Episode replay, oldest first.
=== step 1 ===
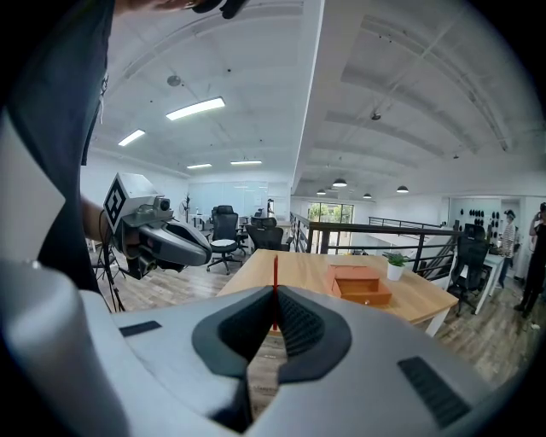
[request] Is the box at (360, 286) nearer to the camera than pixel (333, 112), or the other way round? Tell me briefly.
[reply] It's the box at (360, 286).
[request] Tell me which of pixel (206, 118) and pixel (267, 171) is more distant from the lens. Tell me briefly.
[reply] Pixel (267, 171) lies farther out.
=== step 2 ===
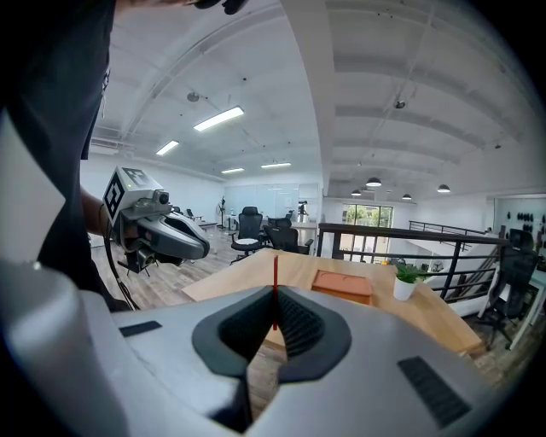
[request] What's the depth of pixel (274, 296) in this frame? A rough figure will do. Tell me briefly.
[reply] Roughly 10 centimeters.
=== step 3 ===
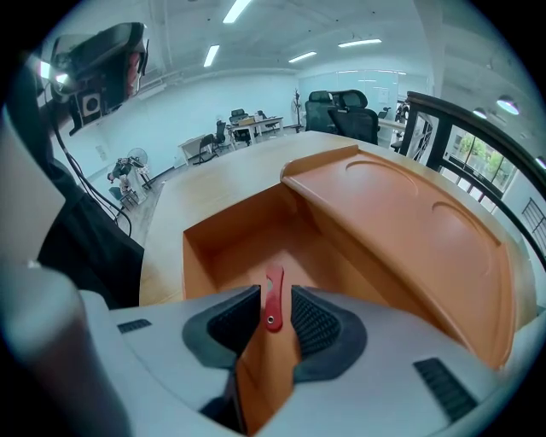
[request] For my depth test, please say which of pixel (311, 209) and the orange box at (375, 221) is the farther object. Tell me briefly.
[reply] Pixel (311, 209), I'd say.
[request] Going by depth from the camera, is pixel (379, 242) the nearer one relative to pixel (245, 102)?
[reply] yep
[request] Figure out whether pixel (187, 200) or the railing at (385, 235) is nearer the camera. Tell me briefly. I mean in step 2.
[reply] The closer one is the railing at (385, 235).
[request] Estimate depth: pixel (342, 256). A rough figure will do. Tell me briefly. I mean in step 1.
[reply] I'd say 104 centimeters.
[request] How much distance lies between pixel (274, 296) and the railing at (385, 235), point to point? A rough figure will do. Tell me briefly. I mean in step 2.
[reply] Looks like 127 centimeters.
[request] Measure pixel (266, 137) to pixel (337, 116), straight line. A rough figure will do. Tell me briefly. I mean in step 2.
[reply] I'd say 246 centimeters.
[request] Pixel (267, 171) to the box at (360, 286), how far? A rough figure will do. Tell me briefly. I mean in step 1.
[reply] About 583 centimeters apart.
